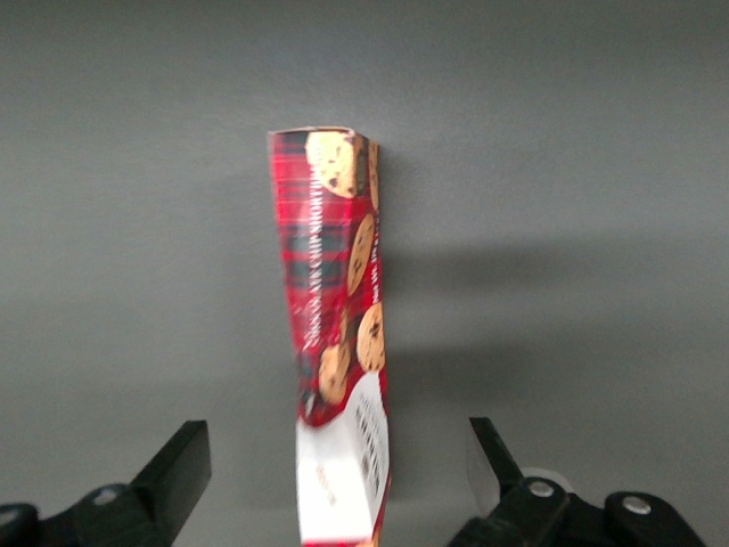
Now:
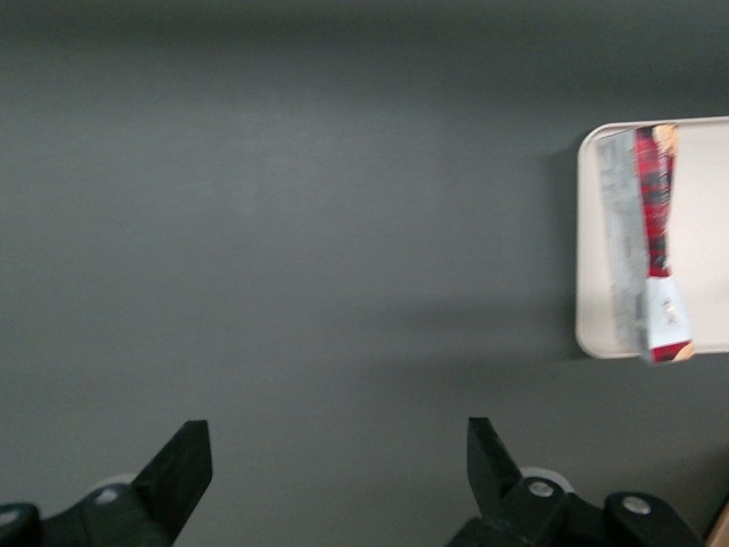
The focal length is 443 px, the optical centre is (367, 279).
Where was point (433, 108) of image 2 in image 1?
[685, 65]
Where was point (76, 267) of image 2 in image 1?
[84, 378]
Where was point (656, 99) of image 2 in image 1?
out of view
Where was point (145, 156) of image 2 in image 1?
[176, 194]
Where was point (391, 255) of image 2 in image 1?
[604, 332]
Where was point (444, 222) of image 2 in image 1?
[701, 269]
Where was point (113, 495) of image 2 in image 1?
on the gripper
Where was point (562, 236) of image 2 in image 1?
out of view
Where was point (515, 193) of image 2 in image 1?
out of view
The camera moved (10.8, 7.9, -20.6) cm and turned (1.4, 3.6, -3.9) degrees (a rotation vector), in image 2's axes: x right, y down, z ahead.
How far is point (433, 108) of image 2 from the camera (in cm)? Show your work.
In image 1: (685, 65)
Lens distortion: small
Corrected for the turn = (685, 65) rotated by (-1.4, -3.6, 3.9) degrees = (654, 107)
Shift in x = 654 - 433 = 221 px
Pixels from centre = 654 - 367 = 287 px
Depth = (focal length · move right - pixels from centre · move ahead) / shift = (443 · 10.8 - 287 · (-20.6)) / 221 = (4784.4 - (-5912.2)) / 221 = 10696.6 / 221 = 48.4 cm
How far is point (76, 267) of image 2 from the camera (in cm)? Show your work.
In image 1: (84, 378)
Lens distortion: small
Corrected for the turn = (84, 378) rotated by (-1.4, -3.6, 3.9) degrees = (35, 373)
Shift in y = 373 - 267 = 106 px
Pixels from centre = 373 - 279 = 94 px
Depth = (focal length · move down - pixels from centre · move ahead) / shift = (443 · 7.9 - 94 · (-20.6)) / 106 = (3499.7 - (-1936.4)) / 106 = 5436.1 / 106 = 51.3 cm
